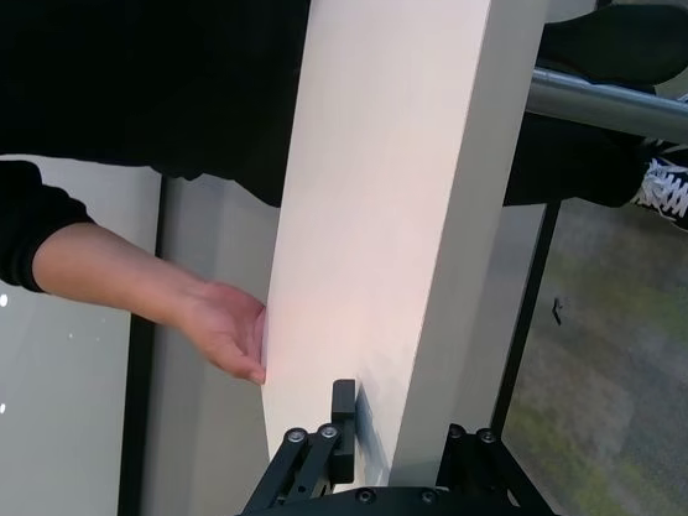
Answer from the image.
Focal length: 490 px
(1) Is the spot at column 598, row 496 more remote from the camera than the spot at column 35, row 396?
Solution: no
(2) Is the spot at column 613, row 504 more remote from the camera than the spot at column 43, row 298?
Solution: no
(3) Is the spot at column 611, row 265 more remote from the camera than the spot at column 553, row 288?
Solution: no
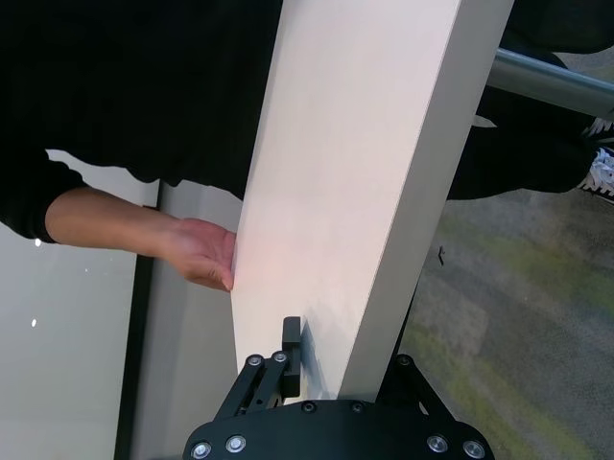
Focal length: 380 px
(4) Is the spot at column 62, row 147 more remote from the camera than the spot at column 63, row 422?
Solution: no
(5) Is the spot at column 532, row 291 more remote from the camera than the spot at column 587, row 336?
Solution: yes
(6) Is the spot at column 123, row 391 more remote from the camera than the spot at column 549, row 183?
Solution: yes
